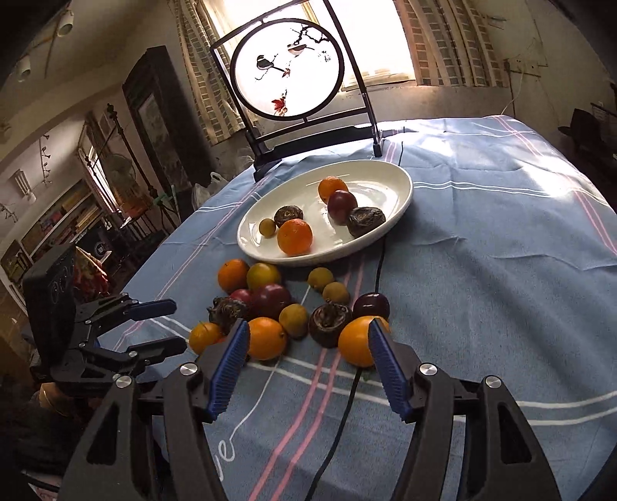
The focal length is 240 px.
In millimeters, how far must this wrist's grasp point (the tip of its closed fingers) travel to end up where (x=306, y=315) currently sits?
70

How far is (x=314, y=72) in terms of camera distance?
44.8cm

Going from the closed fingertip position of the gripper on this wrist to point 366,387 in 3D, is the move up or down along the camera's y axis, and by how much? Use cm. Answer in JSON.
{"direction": "down", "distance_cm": 5.1}

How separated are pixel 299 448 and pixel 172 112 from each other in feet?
6.243

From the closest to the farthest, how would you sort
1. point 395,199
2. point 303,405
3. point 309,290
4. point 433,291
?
point 303,405 → point 433,291 → point 309,290 → point 395,199

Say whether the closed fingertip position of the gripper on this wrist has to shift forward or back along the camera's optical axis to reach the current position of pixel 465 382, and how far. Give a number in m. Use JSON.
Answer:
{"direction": "back", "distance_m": 0.061}

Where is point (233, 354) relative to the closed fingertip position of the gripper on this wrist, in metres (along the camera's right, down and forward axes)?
(-0.034, 0.003, -0.036)

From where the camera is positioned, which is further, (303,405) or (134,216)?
(134,216)

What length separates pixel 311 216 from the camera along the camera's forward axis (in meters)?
0.350

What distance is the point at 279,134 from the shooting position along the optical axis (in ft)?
1.931

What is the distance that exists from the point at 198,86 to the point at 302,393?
4.992 ft

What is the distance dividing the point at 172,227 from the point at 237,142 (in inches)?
49.69

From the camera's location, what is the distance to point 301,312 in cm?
19.8

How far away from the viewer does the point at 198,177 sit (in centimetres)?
153.7

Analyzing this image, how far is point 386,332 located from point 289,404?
10.3 centimetres

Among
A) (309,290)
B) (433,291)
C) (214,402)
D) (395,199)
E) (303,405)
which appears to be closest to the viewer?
(214,402)

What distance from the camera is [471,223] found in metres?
0.226

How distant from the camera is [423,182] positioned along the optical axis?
0.328 m

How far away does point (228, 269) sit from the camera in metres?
0.274

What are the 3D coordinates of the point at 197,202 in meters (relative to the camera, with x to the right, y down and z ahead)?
(-0.695, -0.367, 1.317)

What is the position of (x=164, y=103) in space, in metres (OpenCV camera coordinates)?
(-1.032, -1.130, 1.160)

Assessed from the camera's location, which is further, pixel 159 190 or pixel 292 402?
pixel 159 190

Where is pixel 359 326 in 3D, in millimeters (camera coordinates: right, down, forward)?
(34, 44, 158)

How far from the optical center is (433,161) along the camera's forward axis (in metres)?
0.376

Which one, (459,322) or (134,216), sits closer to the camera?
(459,322)

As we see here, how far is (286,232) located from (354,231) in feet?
0.257

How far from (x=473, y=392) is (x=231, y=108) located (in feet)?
4.824
